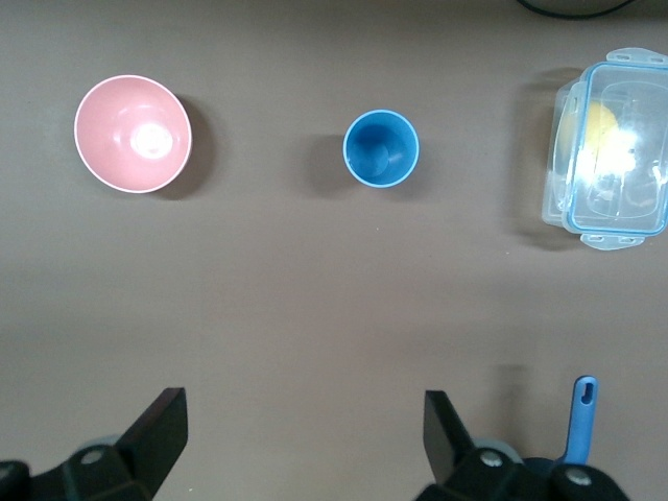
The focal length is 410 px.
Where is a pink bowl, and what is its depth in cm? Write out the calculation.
Pixel: (133, 136)
Endpoints: (93, 173), (172, 94)
Span in pixels = √((172 - 93)² + (173 - 94)²) = 112 px
Actual span ≈ 13.4 cm
Distance = focal length × actual span / span in pixels = 410 × 13.4 / 112 = 49.1 cm
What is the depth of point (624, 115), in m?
0.50
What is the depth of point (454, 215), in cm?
56.0
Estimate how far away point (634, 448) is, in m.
0.63
